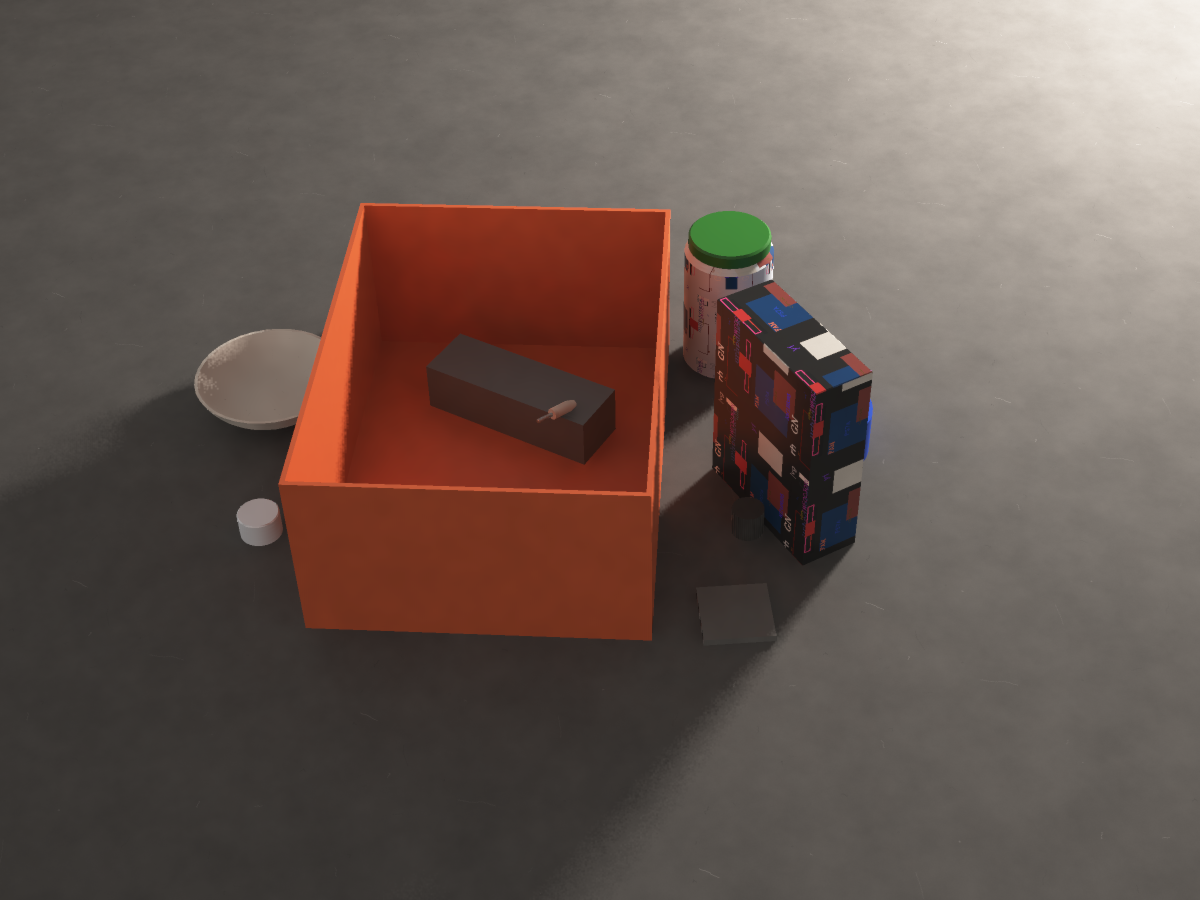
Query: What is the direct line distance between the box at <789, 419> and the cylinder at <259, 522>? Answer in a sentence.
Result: The distance of the box at <789, 419> from the cylinder at <259, 522> is about 0.49 metres.
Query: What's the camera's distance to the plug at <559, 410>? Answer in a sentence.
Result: Seen from the camera, the plug at <559, 410> lies at a depth of 1.66 metres.
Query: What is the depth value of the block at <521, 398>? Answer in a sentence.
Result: The photo places the block at <521, 398> at a depth of 1.69 metres.
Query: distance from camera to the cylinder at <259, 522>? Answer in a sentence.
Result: In this image, the depth of the cylinder at <259, 522> is roughly 1.61 metres.
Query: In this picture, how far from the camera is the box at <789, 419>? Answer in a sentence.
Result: In camera coordinates, the box at <789, 419> has a depth of 1.52 metres.
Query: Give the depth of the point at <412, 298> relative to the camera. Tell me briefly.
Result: The point at <412, 298> sits 1.80 metres from the camera.
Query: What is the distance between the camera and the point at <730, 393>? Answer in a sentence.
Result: Seen from the camera, the point at <730, 393> lies at a depth of 1.60 metres.
